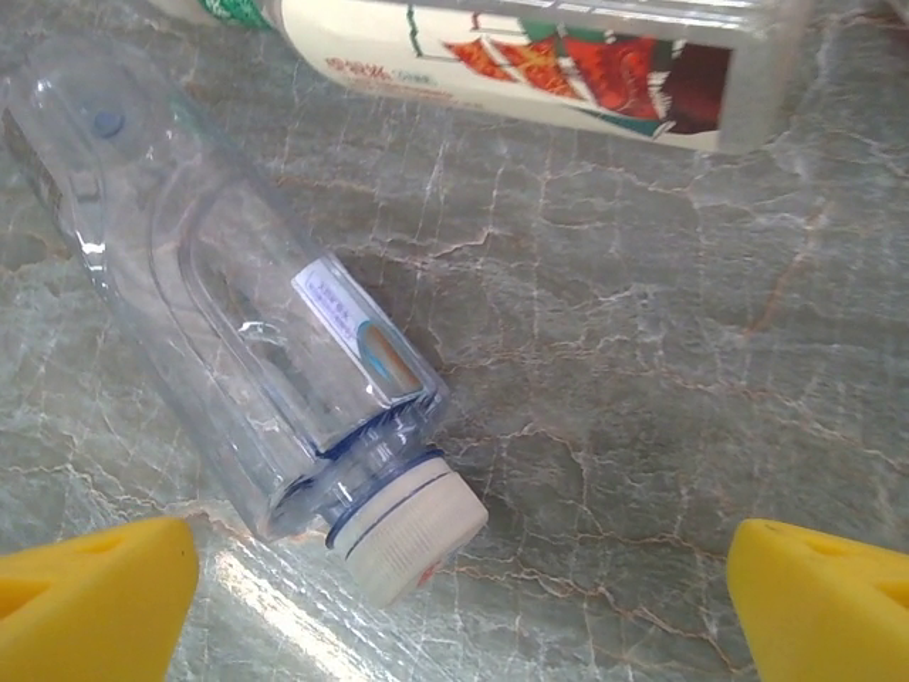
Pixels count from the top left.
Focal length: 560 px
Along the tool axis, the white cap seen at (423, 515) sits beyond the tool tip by 1.7 cm.
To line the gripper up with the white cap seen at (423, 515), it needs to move 0.8 cm to the left.
